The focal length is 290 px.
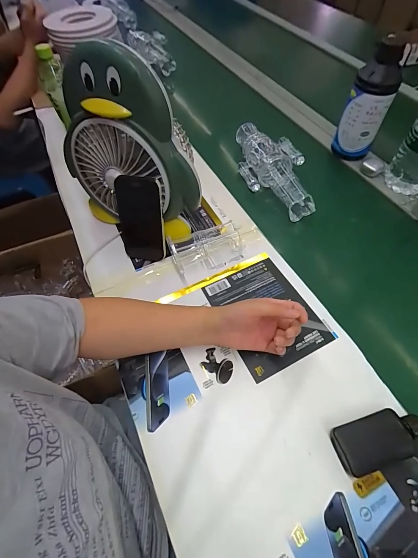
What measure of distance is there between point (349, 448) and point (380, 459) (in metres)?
0.038

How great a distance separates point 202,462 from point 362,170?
675mm

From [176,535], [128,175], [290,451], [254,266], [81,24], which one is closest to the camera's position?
[176,535]

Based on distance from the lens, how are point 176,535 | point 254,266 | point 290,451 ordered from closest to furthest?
1. point 176,535
2. point 290,451
3. point 254,266

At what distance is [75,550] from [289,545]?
23.1 centimetres

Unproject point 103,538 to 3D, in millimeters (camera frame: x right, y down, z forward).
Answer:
(-98, 241, 265)

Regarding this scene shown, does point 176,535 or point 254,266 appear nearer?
point 176,535

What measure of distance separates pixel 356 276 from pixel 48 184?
1166mm

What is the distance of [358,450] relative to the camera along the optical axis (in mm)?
352

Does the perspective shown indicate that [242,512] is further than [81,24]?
No

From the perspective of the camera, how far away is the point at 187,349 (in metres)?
0.440

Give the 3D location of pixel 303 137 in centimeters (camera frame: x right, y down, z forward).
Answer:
(26.9, -40.1, 80.7)

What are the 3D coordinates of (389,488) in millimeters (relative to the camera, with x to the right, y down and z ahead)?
(218, 253, 344)

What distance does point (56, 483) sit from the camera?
0.838 feet

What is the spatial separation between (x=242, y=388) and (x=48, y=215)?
112.8cm

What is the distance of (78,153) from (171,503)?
527 mm

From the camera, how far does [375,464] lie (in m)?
0.347

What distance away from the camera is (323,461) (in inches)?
14.07

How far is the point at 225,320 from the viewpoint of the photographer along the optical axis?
38.2 cm

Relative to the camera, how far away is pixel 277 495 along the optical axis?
0.342 m

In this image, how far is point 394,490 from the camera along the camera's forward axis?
33.9cm

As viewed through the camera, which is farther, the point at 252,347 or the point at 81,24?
the point at 81,24

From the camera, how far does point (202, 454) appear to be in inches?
14.52
